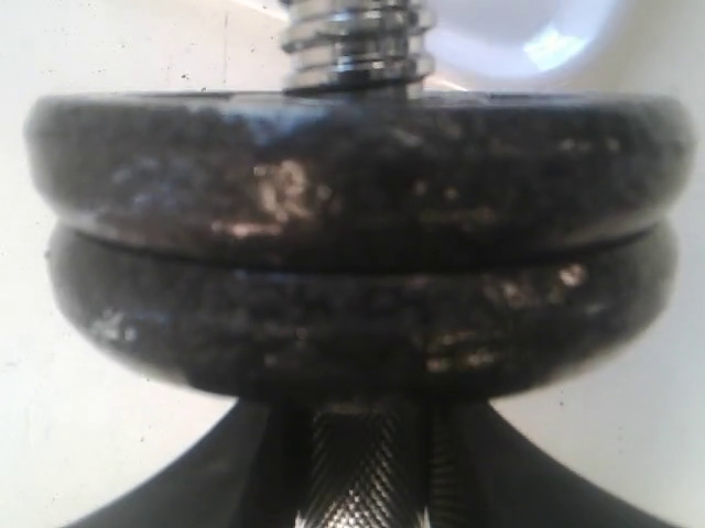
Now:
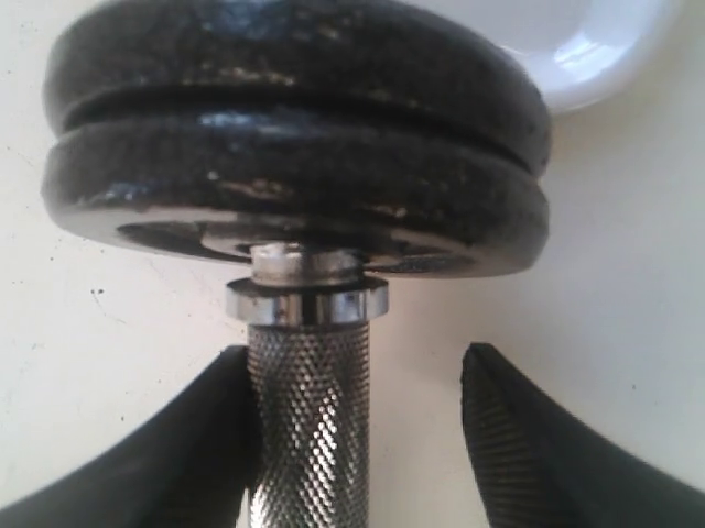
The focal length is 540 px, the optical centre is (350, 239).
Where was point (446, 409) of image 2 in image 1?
hidden
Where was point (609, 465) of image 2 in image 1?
on the gripper
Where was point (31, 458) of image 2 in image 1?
[79, 422]
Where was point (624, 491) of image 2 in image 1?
on the gripper
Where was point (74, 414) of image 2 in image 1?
[117, 381]
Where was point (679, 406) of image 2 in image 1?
[639, 362]
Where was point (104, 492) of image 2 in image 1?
on the gripper
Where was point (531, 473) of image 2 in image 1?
on the gripper
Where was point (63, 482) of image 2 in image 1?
on the gripper
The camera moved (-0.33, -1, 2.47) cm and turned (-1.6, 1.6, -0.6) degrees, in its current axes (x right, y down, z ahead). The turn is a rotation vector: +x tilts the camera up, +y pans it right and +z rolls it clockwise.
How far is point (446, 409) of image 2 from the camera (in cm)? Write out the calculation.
Same point in image 1: hidden, so can't triangulate
Depth by eye ≈ 15.2 cm
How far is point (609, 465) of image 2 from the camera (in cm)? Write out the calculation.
Same point in image 1: it moves with the camera, so can't triangulate
Depth by eye ≈ 7.2 cm
